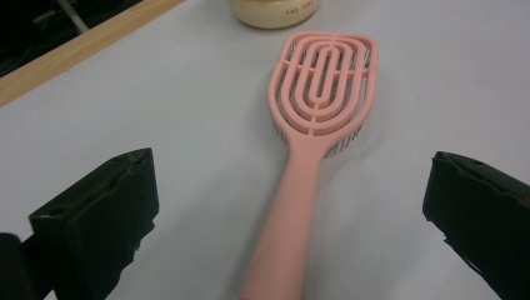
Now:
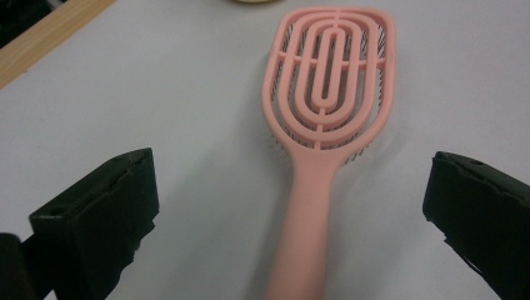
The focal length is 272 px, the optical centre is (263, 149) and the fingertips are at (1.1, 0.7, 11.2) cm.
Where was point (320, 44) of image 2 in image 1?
[318, 57]
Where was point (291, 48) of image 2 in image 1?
[294, 59]
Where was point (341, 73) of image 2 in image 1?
[334, 79]
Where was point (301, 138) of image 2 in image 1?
[298, 126]
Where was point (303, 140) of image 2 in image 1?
[299, 128]
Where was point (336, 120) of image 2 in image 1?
[328, 113]
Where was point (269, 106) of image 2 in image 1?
[274, 101]
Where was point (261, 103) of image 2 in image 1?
[267, 99]
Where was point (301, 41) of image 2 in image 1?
[303, 55]
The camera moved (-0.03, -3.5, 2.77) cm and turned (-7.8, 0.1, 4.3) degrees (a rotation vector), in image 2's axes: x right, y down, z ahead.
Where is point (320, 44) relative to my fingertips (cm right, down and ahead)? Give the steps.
Match in image 1: (318, 57)
Lens distortion: small
Without the rotation = (318, 57) rotated by (7.8, -0.1, -4.3) degrees = (312, 9)
Parallax in y = 9 − 44 = -35 px
Pixels from centre = 9 − 149 = -140 px
Depth = (focal length × move down − pixels from centre × move ahead) / parallax = (272 × (-3.5) − (-140) × 2.77) / (-35) = (-952 − (-387.8)) / (-35) = -564.2 / (-35) = 16.1 cm
Right of the camera = (x − centre x) × depth / focal length = (320 − 263) × 16.1 / 272 = 3.4 cm
Down from the camera = (y − centre y) × depth / focal length = (44 − 149) × 16.1 / 272 = -6.2 cm
From the fingertips = (right, down, depth) − fingertips = (3.4, -6.2, 16.1) − (1.1, 0.7, 11.2) = (2.3, -6.9, 4.9) cm
Between the fingers? no
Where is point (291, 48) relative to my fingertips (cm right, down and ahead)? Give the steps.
Match in image 1: (294, 59)
Lens distortion: small
Without the rotation = (294, 59) rotated by (7.8, -0.1, -4.3) degrees = (287, 14)
Parallax in y = 14 − 48 = -34 px
Pixels from centre = 14 − 149 = -135 px
Depth = (focal length × move down − pixels from centre × move ahead) / parallax = (272 × (-3.5) − (-135) × 2.77) / (-34) = (-952 − (-373.95)) / (-34) = -578.05 / (-34) = 17.0 cm
Right of the camera = (x − centre x) × depth / focal length = (291 − 263) × 17.0 / 272 = 1.8 cm
Down from the camera = (y − centre y) × depth / focal length = (48 − 149) × 17.0 / 272 = -6.3 cm
From the fingertips = (right, down, depth) − fingertips = (1.8, -6.3, 17.0) − (1.1, 0.7, 11.2) = (0.7, -7.0, 5.8) cm
Between the fingers? no
